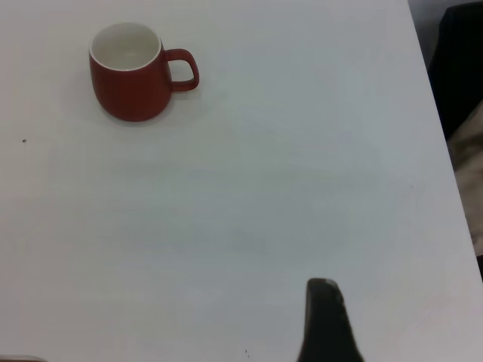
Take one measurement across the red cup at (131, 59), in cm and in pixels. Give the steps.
Actual size ≈ 10.8 cm
Endpoints: (108, 27), (165, 106)
Size in the image = sqrt((165 - 108)^2 + (106 - 27)^2) = 97 px
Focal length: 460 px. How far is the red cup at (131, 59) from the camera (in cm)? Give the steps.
Distance from the camera = focal length * actual size / size in the image = 460 * 10.8 / 97 = 51.2 cm
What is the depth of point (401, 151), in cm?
56.2
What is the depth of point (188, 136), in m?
0.56
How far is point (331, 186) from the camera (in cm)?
53.2
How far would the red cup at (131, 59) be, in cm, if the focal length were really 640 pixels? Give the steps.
Distance from the camera = focal length * actual size / size in the image = 640 * 10.8 / 97 = 71.3 cm
